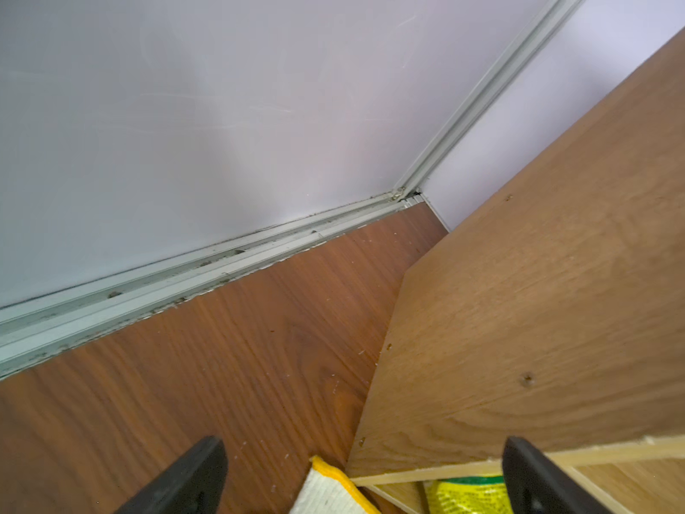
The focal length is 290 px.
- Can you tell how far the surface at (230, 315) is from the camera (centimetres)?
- 25.7cm.
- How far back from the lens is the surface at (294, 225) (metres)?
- 0.406m.
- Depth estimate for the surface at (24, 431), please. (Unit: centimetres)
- About 16.6cm.
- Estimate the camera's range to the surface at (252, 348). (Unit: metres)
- Roughly 0.251m.
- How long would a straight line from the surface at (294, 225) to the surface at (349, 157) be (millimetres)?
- Looks like 113mm.
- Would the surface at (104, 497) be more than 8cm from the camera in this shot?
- yes
